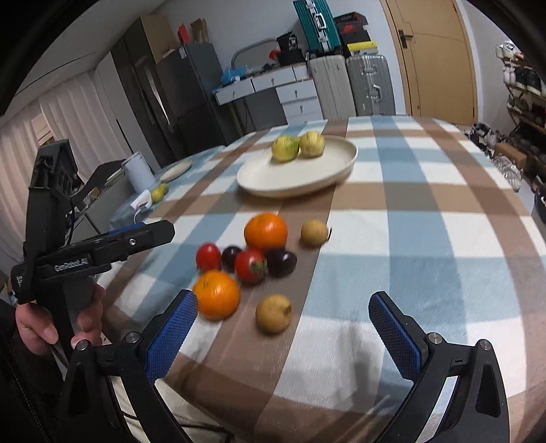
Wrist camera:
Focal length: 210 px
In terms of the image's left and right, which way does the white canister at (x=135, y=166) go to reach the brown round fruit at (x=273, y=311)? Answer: right
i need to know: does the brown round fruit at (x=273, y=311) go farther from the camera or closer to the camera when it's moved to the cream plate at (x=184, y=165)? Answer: farther
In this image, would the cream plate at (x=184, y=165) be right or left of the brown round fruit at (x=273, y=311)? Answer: left
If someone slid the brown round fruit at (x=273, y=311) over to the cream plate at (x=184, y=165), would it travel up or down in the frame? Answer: up
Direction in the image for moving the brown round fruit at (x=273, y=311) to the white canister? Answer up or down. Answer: up
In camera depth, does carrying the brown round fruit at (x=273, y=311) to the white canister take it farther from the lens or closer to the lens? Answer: farther
